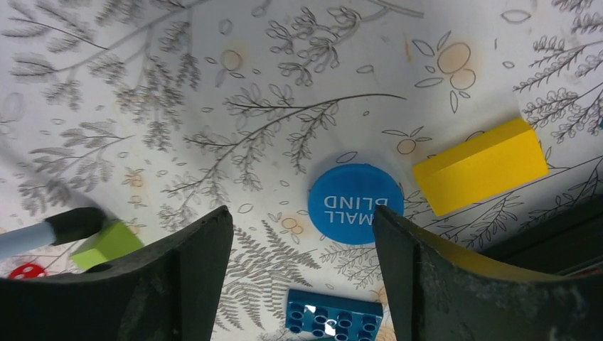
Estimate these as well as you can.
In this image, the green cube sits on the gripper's left.
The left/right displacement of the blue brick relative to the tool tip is 2.1 cm to the right.
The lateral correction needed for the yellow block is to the right.
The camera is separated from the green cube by 18.5 cm.
